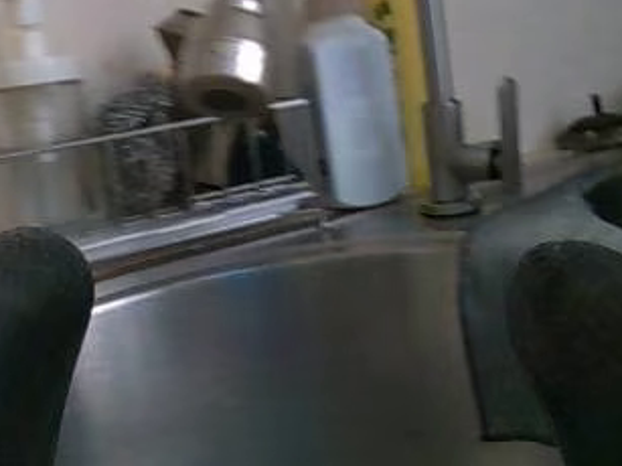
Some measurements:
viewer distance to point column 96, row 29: 54.1 centimetres.
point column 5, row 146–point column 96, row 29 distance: 10.5 centimetres.
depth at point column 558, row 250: 9.7 centimetres.
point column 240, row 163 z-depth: 53.7 centimetres.
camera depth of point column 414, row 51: 60.1 centimetres.
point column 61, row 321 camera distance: 9.3 centimetres.
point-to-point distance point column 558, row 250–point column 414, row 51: 52.4 centimetres.
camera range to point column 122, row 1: 54.8 centimetres.
